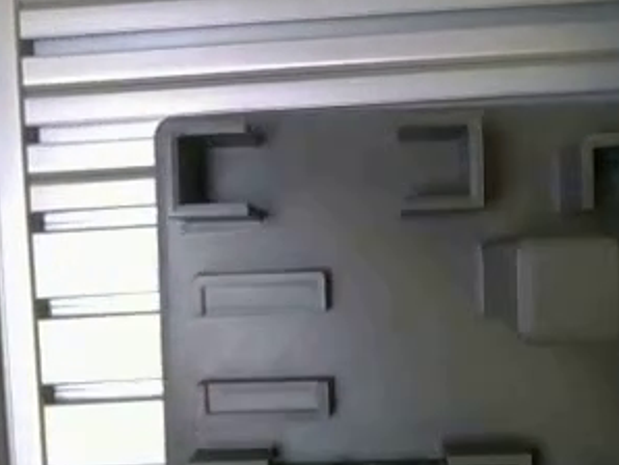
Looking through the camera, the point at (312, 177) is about 364 millimetres away.
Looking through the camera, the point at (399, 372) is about 357 millimetres away.
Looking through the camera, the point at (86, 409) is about 376 millimetres away.
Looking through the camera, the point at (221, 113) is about 376 millimetres away.
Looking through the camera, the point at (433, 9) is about 370 millimetres away.
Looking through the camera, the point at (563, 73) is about 364 millimetres away.
